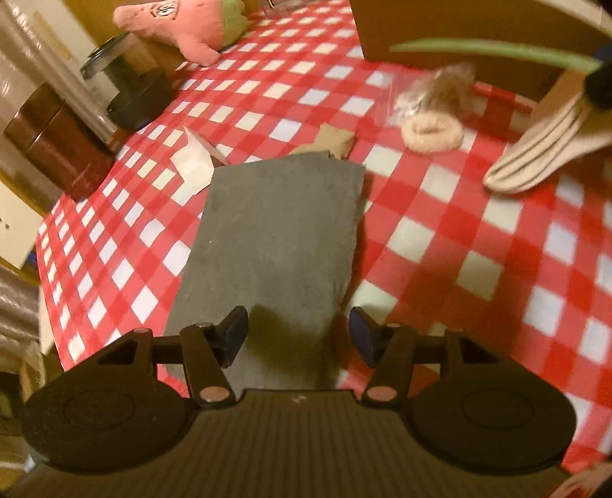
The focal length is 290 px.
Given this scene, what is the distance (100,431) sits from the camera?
39 millimetres

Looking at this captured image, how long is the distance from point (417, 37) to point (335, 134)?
0.506 ft

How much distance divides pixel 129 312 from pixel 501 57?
44.0 centimetres

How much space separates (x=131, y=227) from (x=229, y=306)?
0.628 ft

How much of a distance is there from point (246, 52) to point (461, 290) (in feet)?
1.561

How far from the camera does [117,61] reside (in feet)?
1.006

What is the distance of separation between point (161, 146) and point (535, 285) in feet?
1.447

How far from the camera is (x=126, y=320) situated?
0.230m

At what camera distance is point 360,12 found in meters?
0.231

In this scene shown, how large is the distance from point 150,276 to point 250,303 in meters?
0.128

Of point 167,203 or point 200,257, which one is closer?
point 200,257

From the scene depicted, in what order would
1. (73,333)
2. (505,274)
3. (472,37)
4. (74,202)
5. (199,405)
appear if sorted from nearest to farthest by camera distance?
(199,405) < (505,274) < (472,37) < (73,333) < (74,202)

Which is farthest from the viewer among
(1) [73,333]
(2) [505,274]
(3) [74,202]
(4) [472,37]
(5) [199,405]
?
(3) [74,202]

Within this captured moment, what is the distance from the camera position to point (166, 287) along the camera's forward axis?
23.3cm

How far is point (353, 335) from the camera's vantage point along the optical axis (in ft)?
0.441

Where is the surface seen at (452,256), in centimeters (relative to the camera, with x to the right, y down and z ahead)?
(10.3, 0.9, 17.1)

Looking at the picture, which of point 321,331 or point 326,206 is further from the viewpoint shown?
point 326,206

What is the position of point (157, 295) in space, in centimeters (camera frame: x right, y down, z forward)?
(-12.7, 4.7, 23.2)

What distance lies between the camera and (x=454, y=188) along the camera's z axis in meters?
0.190

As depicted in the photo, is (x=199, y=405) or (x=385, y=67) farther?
(x=385, y=67)

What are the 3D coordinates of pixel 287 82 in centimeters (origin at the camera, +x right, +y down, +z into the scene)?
(-1.5, -20.1, 31.7)

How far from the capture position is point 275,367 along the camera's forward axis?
15.1cm

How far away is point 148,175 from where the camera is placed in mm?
328
